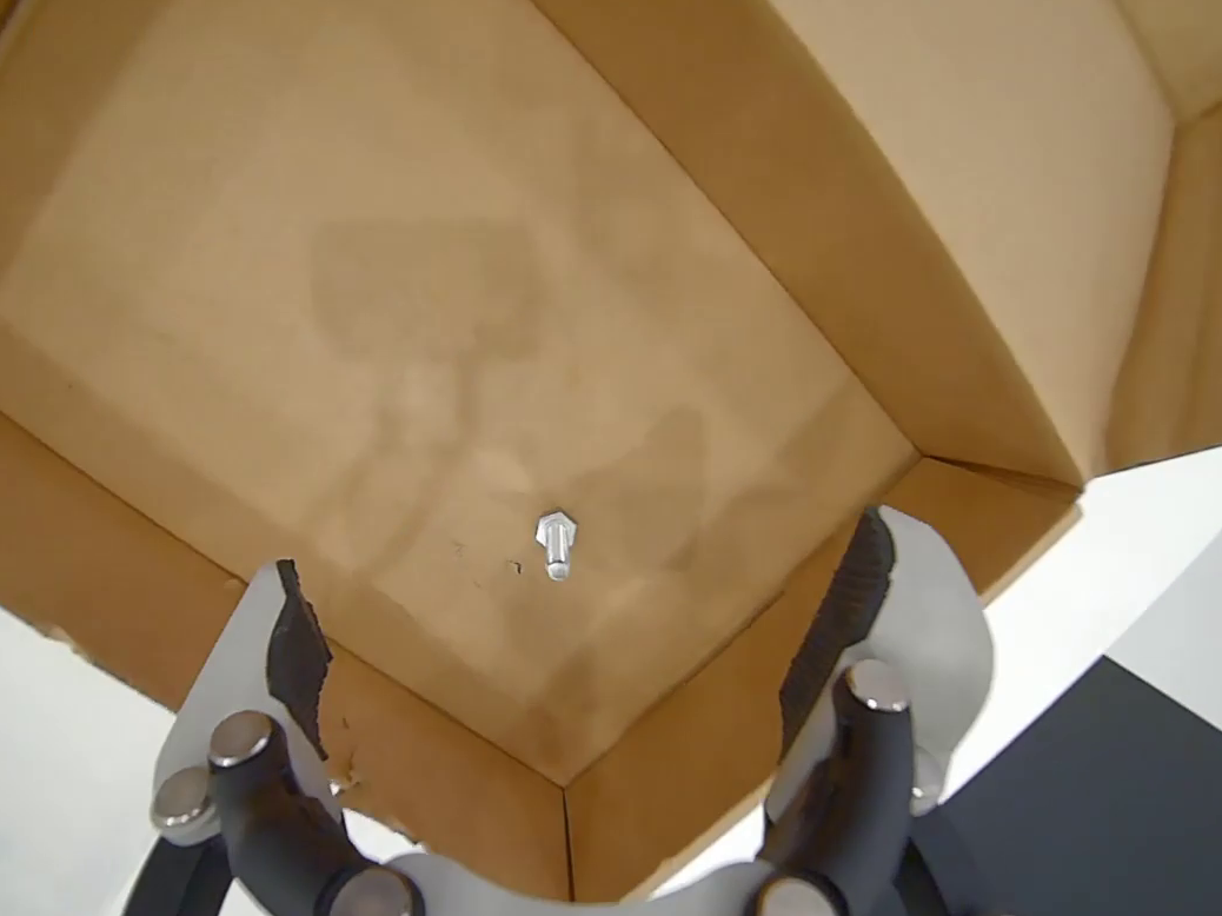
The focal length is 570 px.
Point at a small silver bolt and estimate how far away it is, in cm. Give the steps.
Position in the image: (551, 543)
Edges: (548, 576), (559, 511)
Span in pixels = √((559 - 548)² + (576 - 511)²) = 66 px
Real span ≈ 2.4 cm
Depth = focal length · real span / span in pixels = 570 · 2.4 / 66 = 20.7 cm
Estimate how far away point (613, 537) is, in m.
0.210
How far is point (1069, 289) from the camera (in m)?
0.150
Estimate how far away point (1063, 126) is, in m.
0.160
